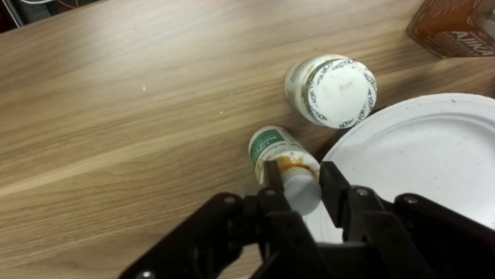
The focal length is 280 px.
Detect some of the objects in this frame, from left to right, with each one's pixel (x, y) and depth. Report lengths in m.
- white jar: [335, 91], 0.160 m
- white paper plate: [440, 148], 0.253 m
- brown bottle: [445, 28], 0.187 m

